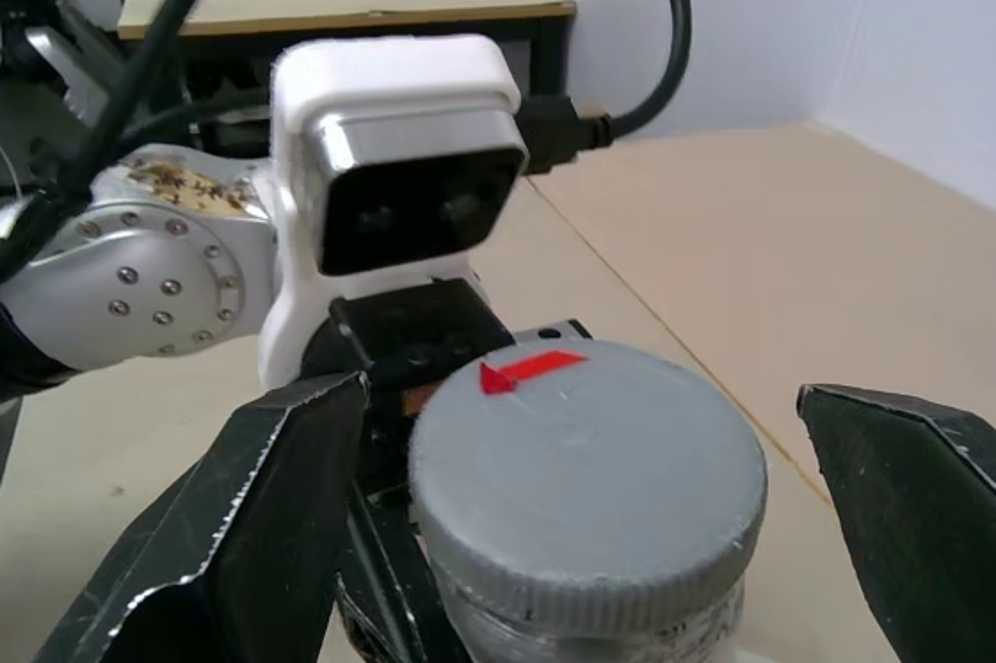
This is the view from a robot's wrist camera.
The width across the lid at (x=587, y=482) works out to 5 cm.
